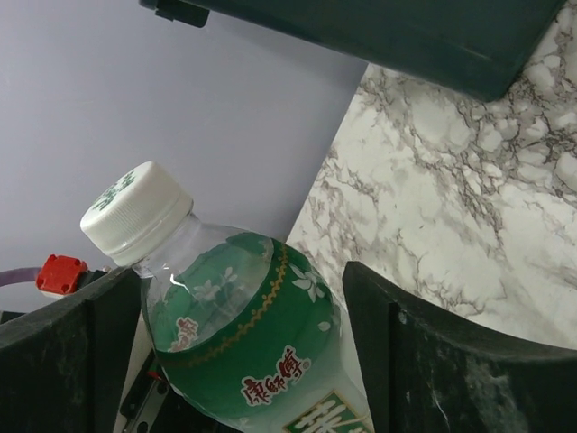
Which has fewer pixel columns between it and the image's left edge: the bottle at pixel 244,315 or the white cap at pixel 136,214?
The white cap
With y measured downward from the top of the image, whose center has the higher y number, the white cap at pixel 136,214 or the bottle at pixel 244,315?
The bottle
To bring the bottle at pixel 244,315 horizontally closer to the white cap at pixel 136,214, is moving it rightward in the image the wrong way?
Yes
